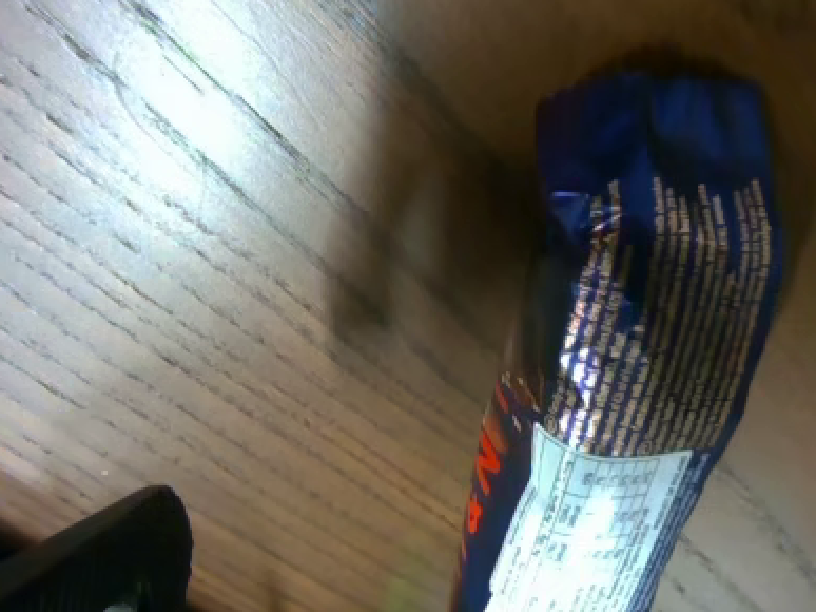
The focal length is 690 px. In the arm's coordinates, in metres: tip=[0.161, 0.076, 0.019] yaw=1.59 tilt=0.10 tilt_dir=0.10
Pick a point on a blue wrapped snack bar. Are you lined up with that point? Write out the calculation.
Blue wrapped snack bar: at (650, 330)
Going straight down, the gripper lands at: (505, 463)
Gap right in the picture ≈ 0.019 m
Gap up in the picture ≈ 0.030 m
Picture right, in the arm's axes = (cos(yaw), sin(yaw)) = (cos(1.59), sin(1.59)) = (-0.019, 1.000)
Picture up, in the arm's axes = (-sin(yaw), cos(yaw)) = (-1.000, -0.019)
Move = gap right × picture right + gap up × picture up = 0.019 × (-0.019, 1.000) + 0.030 × (-1.000, -0.019) = (-0.030, 0.018) m
Target = tip + move = (0.161, 0.076) + (-0.030, 0.018) = (0.131, 0.094) m
Length of the move = √((-0.030)² + 0.018²) = 0.035 m
Lined up (within 0.02 m)? 0.035 ≥ 0.02, so no
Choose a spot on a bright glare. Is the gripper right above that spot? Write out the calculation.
Bright glare: at (199, 13)
Going straight down, the gripper lands at: (505, 463)
Gap right in the picture ≈ -0.042 m
Gap up in the picture ≈ 0.063 m
Picture right, in the arm's axes = (cos(yaw), sin(yaw)) = (cos(1.59), sin(1.59)) = (-0.019, 1.000)
Picture up, in the arm's axes = (-sin(yaw), cos(yaw)) = (-1.000, -0.019)
Move = gap right × picture right + gap up × picture up = -0.042 × (-0.019, 1.000) + 0.063 × (-1.000, -0.019) = (-0.062, -0.043) m
Target = tip + move = (0.161, 0.076) + (-0.062, -0.043) = (0.099, 0.033) m
Length of the move = √((-0.062)² + (-0.043)²) = 0.075 m
Lined up (within 0.02 m)? 0.075 ≥ 0.02, so no
